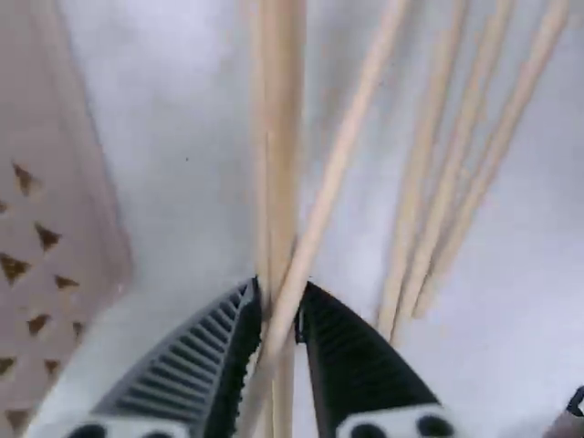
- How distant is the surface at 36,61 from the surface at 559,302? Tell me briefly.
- I get 21.5 cm.
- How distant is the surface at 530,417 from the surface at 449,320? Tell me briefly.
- I get 7.2 cm.
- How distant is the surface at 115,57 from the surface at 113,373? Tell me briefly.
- I get 14.5 cm.
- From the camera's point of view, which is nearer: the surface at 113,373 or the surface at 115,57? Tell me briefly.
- The surface at 115,57, it seems.
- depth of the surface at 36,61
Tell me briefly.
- I'd estimate 12.5 cm.
